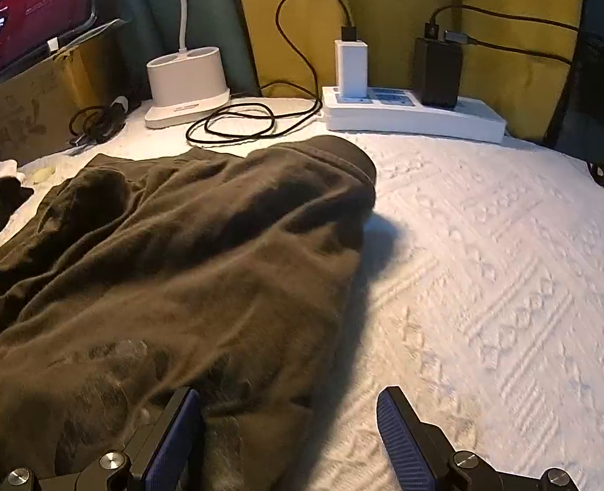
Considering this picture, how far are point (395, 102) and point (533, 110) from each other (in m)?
0.17

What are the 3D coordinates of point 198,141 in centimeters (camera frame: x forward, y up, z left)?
(30.2, 10.2, 9.6)

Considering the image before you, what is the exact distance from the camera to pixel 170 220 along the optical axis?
0.530ft

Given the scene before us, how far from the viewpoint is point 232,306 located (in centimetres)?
13.5

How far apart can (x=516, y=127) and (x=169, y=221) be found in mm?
371

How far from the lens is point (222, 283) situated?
0.467 ft

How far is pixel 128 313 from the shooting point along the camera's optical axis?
0.446ft

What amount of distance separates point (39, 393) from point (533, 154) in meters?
0.43

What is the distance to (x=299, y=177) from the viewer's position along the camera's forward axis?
17.1 centimetres

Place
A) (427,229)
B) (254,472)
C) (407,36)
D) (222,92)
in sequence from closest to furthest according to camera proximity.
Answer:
(254,472)
(427,229)
(407,36)
(222,92)

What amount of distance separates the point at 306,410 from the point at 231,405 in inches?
1.09

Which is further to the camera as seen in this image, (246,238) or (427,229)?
(427,229)

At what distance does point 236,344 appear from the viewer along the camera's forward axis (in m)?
0.12

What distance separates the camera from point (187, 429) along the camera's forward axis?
8.9cm

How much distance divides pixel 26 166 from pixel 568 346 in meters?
0.59

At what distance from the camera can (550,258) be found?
7.15 inches

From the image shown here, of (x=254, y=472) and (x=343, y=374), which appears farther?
(x=343, y=374)

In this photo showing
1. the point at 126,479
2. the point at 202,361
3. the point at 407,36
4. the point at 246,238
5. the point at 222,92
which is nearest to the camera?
the point at 126,479

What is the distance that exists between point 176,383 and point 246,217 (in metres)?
0.08

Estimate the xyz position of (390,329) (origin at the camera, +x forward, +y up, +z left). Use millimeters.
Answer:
(152, -39, -42)

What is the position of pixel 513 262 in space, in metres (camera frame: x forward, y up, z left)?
(0.180, -0.005, -0.131)

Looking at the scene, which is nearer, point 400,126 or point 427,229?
point 427,229

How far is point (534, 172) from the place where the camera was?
26.2 centimetres
